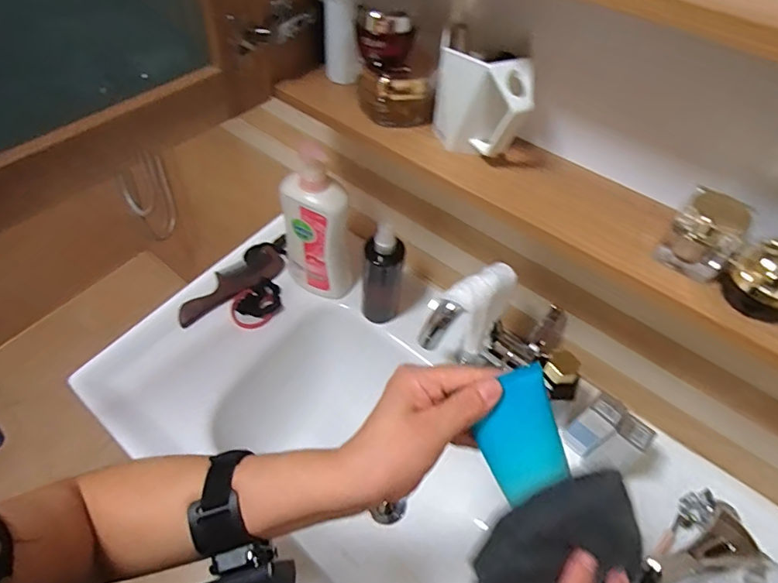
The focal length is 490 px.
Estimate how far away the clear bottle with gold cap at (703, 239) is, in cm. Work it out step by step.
Opposite edges: (728, 195), (683, 274)
Physical span ≈ 7.3 cm
Span in the image = sqrt((728 - 683)^2 + (274 - 195)^2) = 91 px
Distance from the camera = focal length * physical span / span in the image = 490 * 7.3 / 91 = 39.3 cm
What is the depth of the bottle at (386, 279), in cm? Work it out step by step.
Opposite edges: (385, 222), (380, 324)
Physical span ≈ 14.6 cm
Span in the image = sqrt((385 - 380)^2 + (324 - 222)^2) = 102 px
Distance from the camera = focal length * physical span / span in the image = 490 * 14.6 / 102 = 70.1 cm
